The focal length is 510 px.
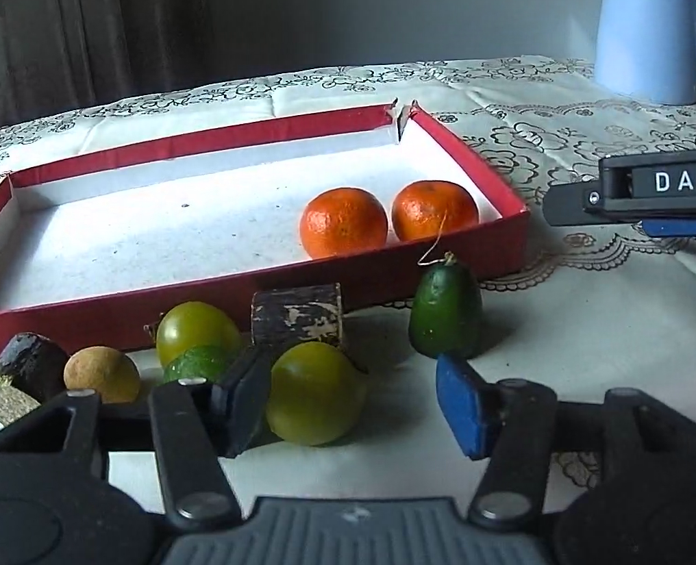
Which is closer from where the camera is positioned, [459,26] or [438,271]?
[438,271]

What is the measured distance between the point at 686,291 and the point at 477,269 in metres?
0.12

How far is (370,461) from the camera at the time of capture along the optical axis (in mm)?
166

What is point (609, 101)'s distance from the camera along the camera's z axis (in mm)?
496

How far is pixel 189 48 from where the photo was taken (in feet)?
3.94

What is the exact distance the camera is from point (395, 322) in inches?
8.89

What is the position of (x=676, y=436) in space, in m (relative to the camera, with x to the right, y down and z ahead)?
(0.059, 0.029, 0.075)

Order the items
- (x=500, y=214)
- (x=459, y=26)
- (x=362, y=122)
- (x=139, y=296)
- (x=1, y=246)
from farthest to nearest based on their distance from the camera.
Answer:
1. (x=459, y=26)
2. (x=362, y=122)
3. (x=1, y=246)
4. (x=500, y=214)
5. (x=139, y=296)

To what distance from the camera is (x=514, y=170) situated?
0.35 metres

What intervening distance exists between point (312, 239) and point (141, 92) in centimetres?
104.1

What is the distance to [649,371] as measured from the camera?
18.4 cm

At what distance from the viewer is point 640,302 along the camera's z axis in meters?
0.22

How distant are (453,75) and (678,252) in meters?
0.42

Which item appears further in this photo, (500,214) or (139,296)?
(500,214)

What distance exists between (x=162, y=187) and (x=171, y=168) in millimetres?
17

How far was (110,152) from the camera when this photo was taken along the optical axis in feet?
1.10

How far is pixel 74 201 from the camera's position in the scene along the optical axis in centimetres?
33.9

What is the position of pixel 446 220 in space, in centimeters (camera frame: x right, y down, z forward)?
(4.8, -3.0, 24.6)

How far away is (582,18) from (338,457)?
1.19 metres

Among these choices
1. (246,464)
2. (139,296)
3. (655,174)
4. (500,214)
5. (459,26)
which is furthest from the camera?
(459,26)

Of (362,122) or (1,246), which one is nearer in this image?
(1,246)

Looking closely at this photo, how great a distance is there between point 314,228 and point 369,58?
108.0 centimetres

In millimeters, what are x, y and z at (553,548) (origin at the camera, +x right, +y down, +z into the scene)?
(25, 33, 53)
